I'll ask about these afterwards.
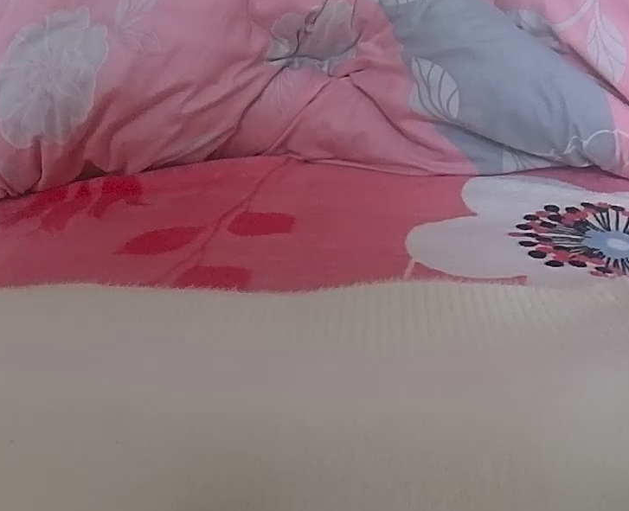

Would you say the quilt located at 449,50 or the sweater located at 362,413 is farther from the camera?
the quilt
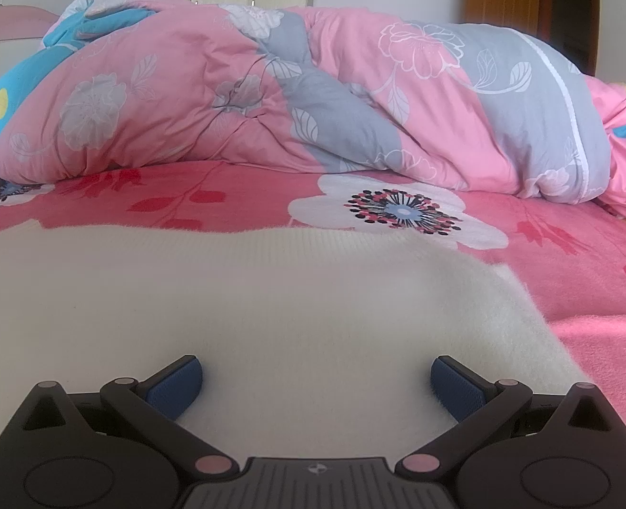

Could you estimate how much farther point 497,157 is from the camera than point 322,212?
about 6.6 cm
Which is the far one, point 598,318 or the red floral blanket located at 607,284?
the red floral blanket located at 607,284
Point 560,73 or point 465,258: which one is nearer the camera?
point 465,258
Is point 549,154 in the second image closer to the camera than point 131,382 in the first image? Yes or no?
no
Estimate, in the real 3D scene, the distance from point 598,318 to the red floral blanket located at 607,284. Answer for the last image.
about 13.5 cm
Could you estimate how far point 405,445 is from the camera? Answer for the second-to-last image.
about 15.5 cm
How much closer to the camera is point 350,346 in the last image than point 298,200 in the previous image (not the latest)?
32.9 cm
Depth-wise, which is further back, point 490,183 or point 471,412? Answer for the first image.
point 490,183
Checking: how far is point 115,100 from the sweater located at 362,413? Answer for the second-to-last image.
about 36.6 cm
